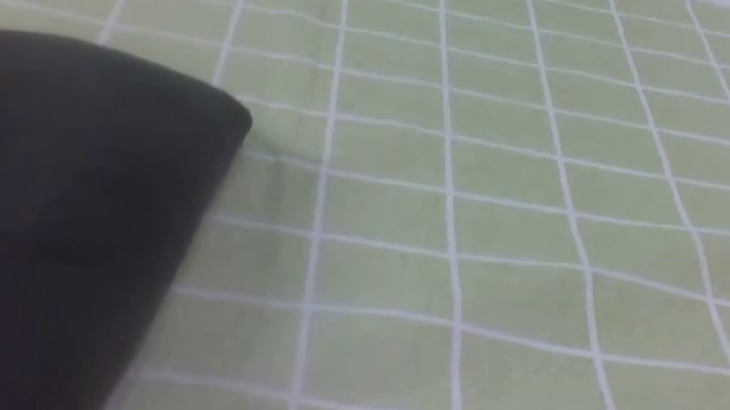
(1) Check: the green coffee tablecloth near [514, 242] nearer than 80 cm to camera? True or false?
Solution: True
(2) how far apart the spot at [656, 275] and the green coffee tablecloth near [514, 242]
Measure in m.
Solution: Approx. 0.054 m
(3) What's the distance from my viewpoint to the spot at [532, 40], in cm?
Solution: Approx. 54.2 cm
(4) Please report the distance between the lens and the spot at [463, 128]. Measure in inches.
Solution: Approx. 18.1 in
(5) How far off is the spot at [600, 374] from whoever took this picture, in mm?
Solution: Approx. 347 mm
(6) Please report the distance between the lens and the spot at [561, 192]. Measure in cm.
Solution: Approx. 43.1 cm
